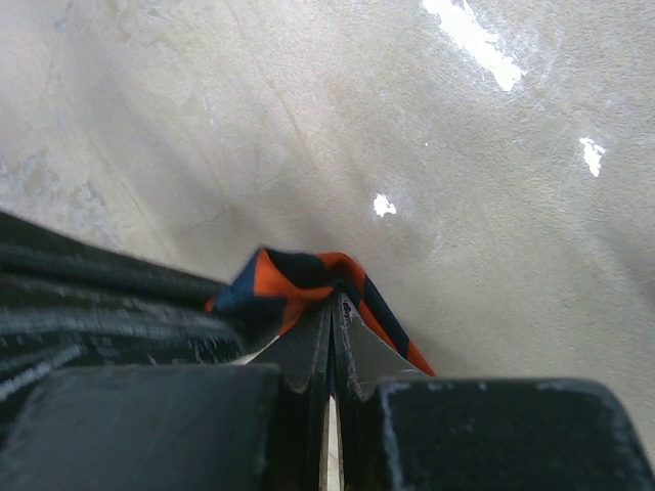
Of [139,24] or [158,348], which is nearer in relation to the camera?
[158,348]

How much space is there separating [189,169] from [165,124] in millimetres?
24

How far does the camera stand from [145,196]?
0.190m

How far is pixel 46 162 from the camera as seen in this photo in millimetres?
217

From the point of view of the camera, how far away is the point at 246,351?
0.106 meters

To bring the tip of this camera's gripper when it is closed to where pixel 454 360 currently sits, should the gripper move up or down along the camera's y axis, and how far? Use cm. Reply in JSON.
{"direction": "down", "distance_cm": 2.0}

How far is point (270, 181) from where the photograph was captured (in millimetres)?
160

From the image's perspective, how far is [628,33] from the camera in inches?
4.20

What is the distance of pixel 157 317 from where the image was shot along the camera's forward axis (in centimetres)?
8.8

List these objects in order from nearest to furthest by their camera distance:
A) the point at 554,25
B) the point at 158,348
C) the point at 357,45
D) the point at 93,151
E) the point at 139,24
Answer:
the point at 158,348
the point at 554,25
the point at 357,45
the point at 139,24
the point at 93,151

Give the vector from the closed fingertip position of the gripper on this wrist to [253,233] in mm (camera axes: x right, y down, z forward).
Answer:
(-33, -25, 18)

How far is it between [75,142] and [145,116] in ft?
0.174

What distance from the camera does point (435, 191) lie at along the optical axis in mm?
134

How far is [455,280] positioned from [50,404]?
0.123 metres

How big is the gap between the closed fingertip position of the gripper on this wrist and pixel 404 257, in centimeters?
3.1

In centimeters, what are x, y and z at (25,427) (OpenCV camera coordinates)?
(-2.4, 1.3, 3.1)

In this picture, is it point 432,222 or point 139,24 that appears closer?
point 432,222

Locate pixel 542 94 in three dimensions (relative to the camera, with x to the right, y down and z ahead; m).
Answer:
(0.061, -0.046, 0.117)

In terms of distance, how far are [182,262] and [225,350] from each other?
3.87 inches

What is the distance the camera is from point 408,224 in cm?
14.0

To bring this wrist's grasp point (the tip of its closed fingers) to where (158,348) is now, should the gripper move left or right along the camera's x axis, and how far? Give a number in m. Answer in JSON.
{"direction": "left", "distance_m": 0.039}

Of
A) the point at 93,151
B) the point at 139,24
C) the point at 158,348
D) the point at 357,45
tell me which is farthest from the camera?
the point at 93,151

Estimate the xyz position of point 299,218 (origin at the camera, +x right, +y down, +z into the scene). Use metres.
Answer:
(-0.014, -0.013, 0.157)

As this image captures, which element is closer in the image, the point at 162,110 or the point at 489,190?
the point at 489,190

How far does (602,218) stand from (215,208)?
0.142 m

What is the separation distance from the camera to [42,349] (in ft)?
0.260

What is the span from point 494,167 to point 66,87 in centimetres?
20.8
